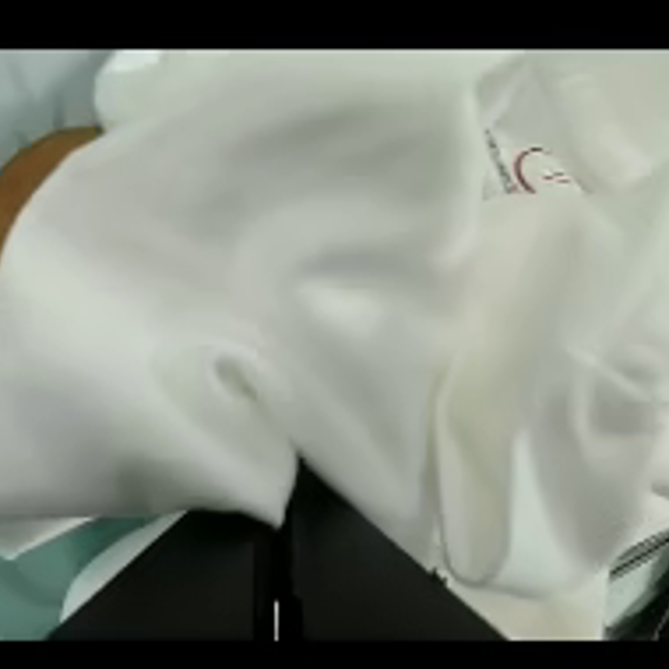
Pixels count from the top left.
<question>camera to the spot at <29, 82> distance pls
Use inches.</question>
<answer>5.7 inches</answer>
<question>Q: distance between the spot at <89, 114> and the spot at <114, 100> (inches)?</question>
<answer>0.4 inches</answer>
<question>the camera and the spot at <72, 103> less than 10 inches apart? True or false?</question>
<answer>true</answer>
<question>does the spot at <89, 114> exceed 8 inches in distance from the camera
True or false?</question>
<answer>false</answer>
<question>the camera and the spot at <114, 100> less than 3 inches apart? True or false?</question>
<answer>false</answer>
